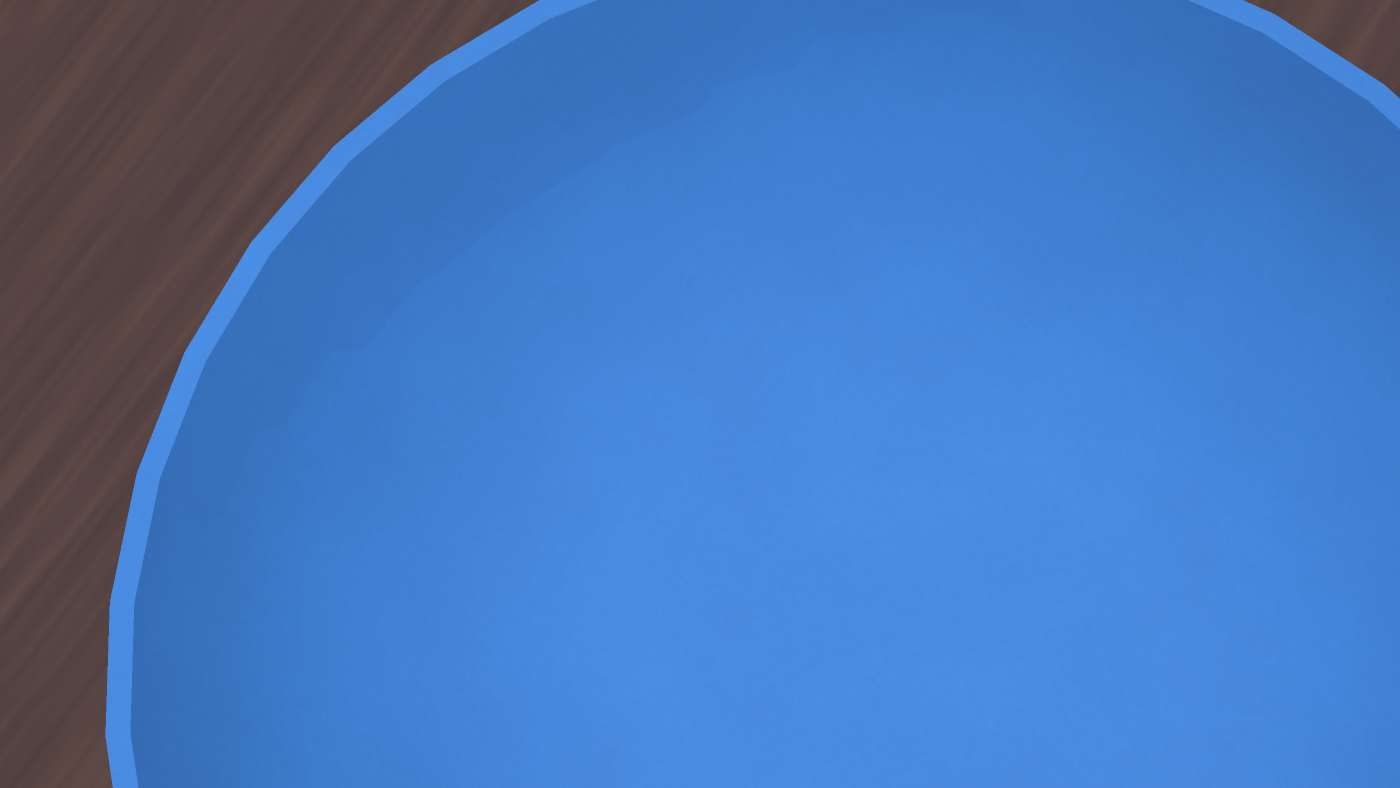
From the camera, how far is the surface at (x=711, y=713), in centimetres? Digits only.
35
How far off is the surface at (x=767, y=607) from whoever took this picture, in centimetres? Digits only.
35
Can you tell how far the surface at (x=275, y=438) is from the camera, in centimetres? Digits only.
33
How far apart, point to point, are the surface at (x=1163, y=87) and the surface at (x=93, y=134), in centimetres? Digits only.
16
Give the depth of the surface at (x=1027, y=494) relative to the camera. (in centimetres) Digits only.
36
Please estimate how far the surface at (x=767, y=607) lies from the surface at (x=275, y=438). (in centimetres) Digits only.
7
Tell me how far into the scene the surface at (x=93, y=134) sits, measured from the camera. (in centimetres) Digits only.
39
